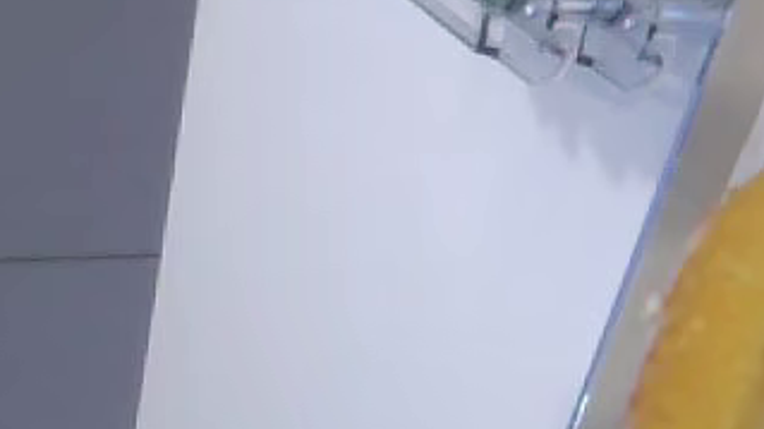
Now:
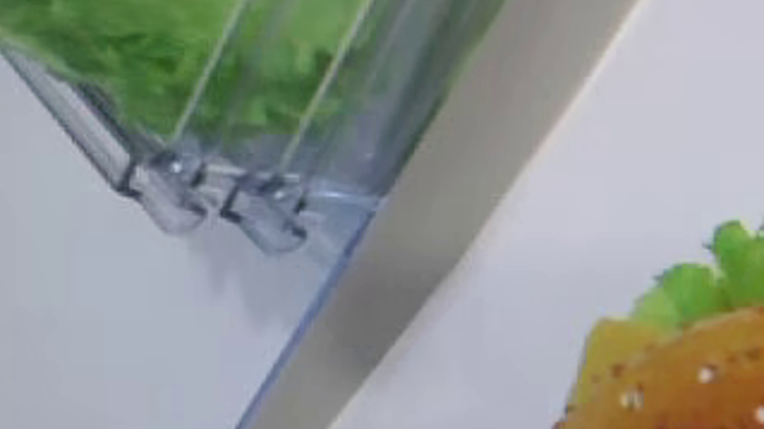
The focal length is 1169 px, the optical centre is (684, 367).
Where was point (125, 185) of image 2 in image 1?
[482, 43]
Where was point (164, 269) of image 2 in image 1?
[516, 142]
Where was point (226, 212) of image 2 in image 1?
[580, 54]
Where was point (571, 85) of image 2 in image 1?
out of view
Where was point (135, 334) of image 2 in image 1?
[502, 211]
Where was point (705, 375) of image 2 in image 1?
moved
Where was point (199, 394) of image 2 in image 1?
[572, 258]
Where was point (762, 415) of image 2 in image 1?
moved
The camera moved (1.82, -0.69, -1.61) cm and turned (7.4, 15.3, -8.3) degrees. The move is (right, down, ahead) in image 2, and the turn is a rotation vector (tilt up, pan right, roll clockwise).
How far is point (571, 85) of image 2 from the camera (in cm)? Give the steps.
In image 1: out of view, so can't triangulate
Depth ≈ 25.7 cm
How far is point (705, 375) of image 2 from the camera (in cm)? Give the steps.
In image 1: it moved, so can't triangulate
Depth ≈ 14.8 cm
